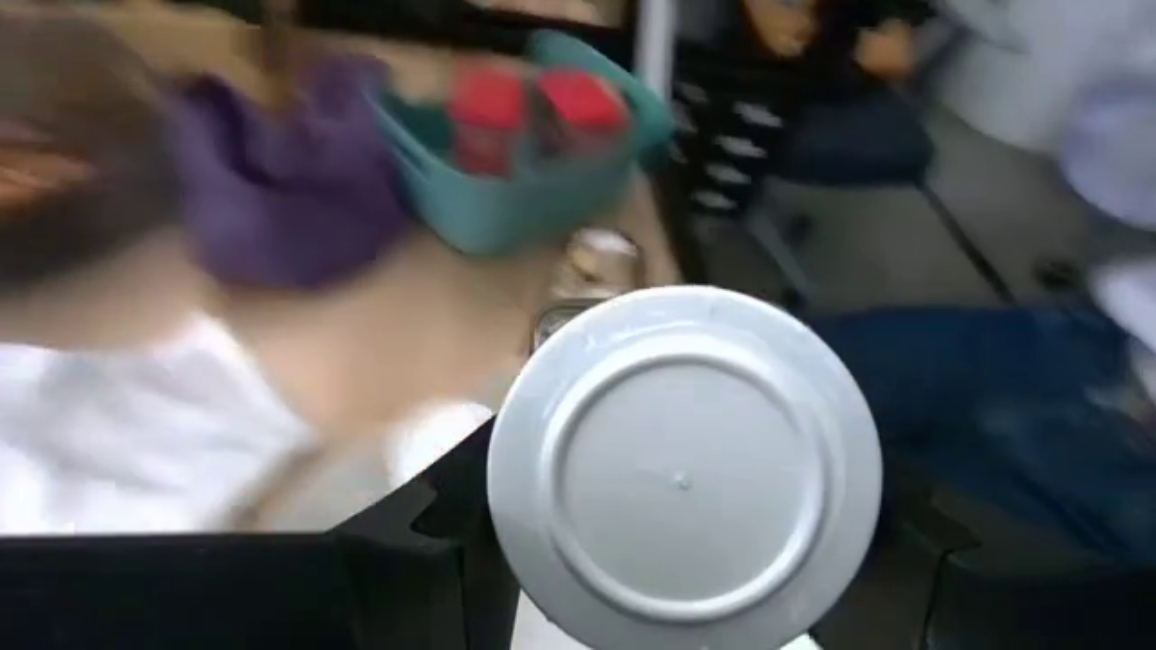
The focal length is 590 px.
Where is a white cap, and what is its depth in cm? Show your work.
Location: (683, 448)
Edge pixels: (490, 468), (880, 468)
Span in pixels = 880 - 490 = 390 px
Actual span ≈ 4.6 cm
Depth = focal length * actual span / span in pixels = 590 * 4.6 / 390 = 7.0 cm
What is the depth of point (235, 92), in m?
0.334
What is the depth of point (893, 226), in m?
2.065
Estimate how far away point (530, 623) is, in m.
0.281
